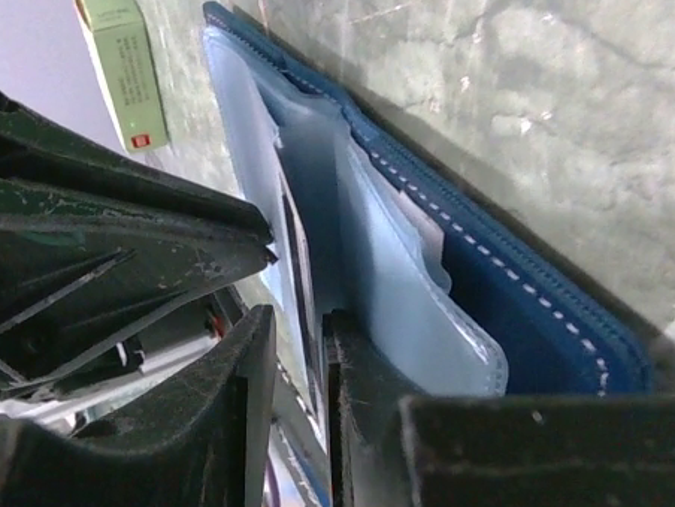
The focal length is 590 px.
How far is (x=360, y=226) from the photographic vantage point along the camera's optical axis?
0.116 metres

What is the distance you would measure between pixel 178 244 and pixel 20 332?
0.055m

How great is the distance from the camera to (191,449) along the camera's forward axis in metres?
0.059

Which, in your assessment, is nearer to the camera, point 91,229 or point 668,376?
point 668,376

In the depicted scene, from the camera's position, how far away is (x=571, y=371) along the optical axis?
0.248ft

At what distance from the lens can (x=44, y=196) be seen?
14.3 cm

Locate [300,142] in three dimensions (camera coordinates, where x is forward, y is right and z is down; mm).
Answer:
(121, -8, -23)

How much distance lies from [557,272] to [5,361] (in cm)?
14.9

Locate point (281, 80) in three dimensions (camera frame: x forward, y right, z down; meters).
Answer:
(0.130, -0.012, -0.038)

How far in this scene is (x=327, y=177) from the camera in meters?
0.122

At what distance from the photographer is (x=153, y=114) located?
412 mm

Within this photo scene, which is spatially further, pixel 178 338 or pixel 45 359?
pixel 178 338

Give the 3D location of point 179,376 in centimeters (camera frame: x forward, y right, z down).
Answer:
(9.8, -2.6, 2.0)

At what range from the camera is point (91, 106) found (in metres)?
0.628

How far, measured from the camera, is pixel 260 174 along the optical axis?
0.529ft

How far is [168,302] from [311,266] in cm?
5.2

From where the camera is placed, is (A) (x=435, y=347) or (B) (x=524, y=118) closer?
(B) (x=524, y=118)

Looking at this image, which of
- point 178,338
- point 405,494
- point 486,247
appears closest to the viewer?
point 405,494

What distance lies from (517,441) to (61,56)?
0.668 meters

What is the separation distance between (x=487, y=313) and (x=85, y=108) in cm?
63.5

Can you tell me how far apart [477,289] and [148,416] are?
51 mm

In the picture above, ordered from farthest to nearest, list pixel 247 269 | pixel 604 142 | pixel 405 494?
pixel 247 269, pixel 604 142, pixel 405 494

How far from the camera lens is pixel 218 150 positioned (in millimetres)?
272
